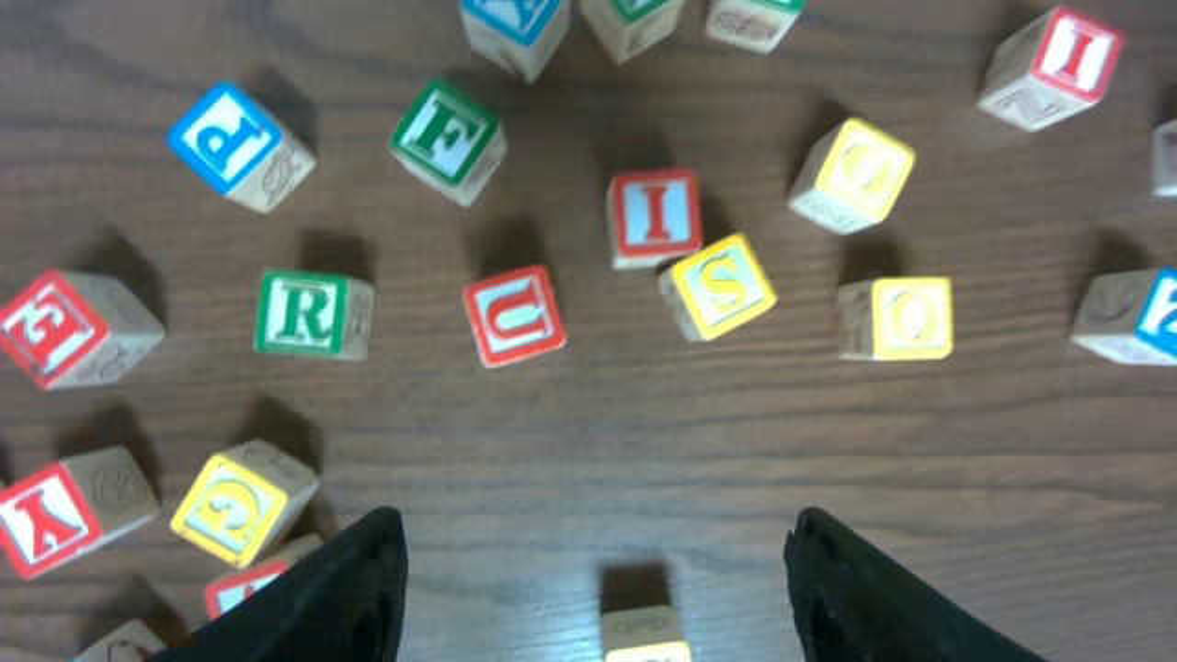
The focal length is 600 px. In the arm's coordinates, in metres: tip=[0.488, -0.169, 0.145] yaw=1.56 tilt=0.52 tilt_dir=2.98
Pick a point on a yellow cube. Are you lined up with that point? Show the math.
Yellow cube: pixel (718, 287)
Where the gripper would land: (560, 436)
Error right in the picture ≈ 0.055 m
Error up in the picture ≈ 0.057 m
Picture right, in the arm's axes = (cos(yaw), sin(yaw)) = (cos(1.56), sin(1.56)) = (0.011, 1.000)
Picture up, in the arm's axes = (-sin(yaw), cos(yaw)) = (-1.000, 0.011)
Move = error right × picture right + error up × picture up = 0.055 × (0.011, 1.000) + 0.057 × (-1.000, 0.011) = (-0.056, 0.056) m
Target = tip + move = (0.488, -0.169) + (-0.056, 0.056) = (0.432, -0.113) m
Length of the move = √((-0.056)² + 0.056²) = 0.079 m
Lined up (within 0.02 m)? 0.079 ≥ 0.02, so no
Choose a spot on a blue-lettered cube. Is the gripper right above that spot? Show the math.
Blue-lettered cube: pixel (1126, 320)
Where the gripper would land: (560, 436)
Error right in the picture ≈ 0.220 m
Error up in the picture ≈ 0.047 m
Picture right, in the arm's axes = (cos(yaw), sin(yaw)) = (cos(1.56), sin(1.56)) = (0.011, 1.000)
Picture up, in the arm's axes = (-sin(yaw), cos(yaw)) = (-1.000, 0.011)
Move = error right × picture right + error up × picture up = 0.220 × (0.011, 1.000) + 0.047 × (-1.000, 0.011) = (-0.045, 0.221) m
Target = tip + move = (0.488, -0.169) + (-0.045, 0.221) = (0.443, 0.052) m
Length of the move = √((-0.045)² + 0.221²) = 0.226 m
Lined up (within 0.02 m)? 0.226 ≥ 0.02, so no
